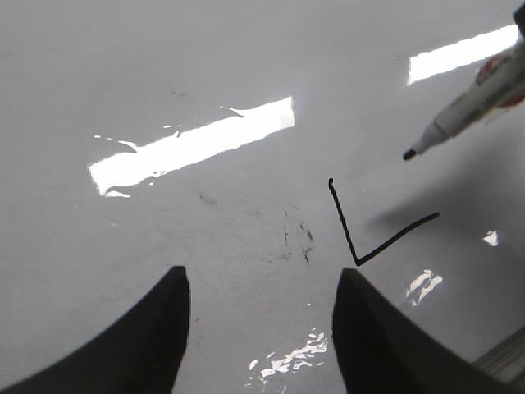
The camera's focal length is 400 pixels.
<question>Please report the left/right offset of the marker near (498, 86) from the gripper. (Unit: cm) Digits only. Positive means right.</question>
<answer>+11.2</answer>
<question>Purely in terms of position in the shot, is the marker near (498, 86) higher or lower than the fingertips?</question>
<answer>higher</answer>
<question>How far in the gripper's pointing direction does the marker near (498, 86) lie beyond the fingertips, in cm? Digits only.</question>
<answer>9.6</answer>
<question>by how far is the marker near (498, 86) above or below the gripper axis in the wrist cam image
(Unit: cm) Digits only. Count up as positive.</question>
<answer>+4.6</answer>
